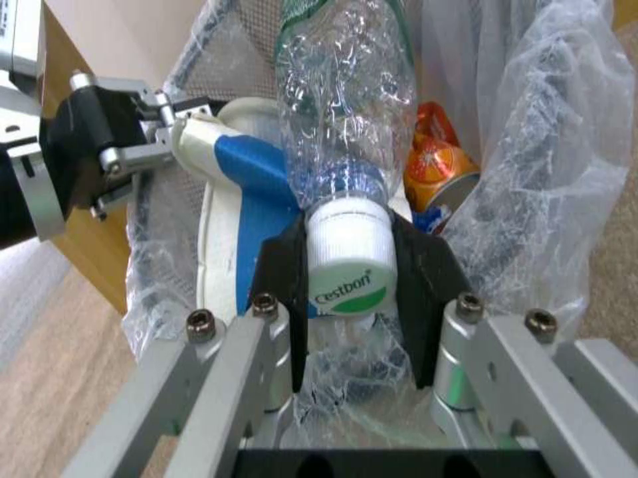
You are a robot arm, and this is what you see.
Operator: Give the depth of the bottle located at <339, 132> relative to the camera.
Robot: 124 millimeters.
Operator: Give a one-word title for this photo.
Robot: Recycling
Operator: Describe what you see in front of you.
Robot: Your gripper is around the white cap of a clear plastic bottle, above a mesh bin lined with a clear plastic bag. An orange can and a blue and white item are also in the bin. Part of another mechanical device is visible on the left.
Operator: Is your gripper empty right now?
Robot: No, a clear plastic bottle with a white cap is between your gripper's fingers.
